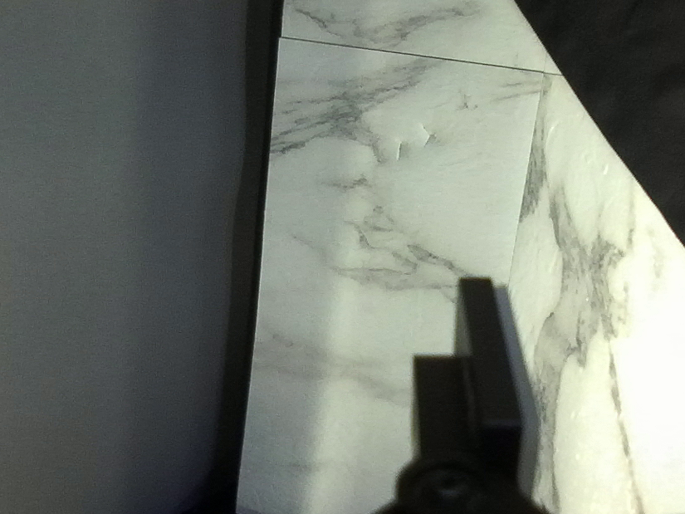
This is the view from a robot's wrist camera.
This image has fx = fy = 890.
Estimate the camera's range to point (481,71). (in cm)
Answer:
Roughly 48.7 cm from the viewpoint.
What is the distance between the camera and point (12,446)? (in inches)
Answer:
Roughly 17.4 in from the viewpoint.
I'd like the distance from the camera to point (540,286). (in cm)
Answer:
Roughly 49.1 cm.
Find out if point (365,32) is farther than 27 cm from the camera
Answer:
Yes
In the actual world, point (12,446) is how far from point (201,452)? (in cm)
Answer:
It's about 17.2 cm.
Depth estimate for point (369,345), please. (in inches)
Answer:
21.3 in or so.
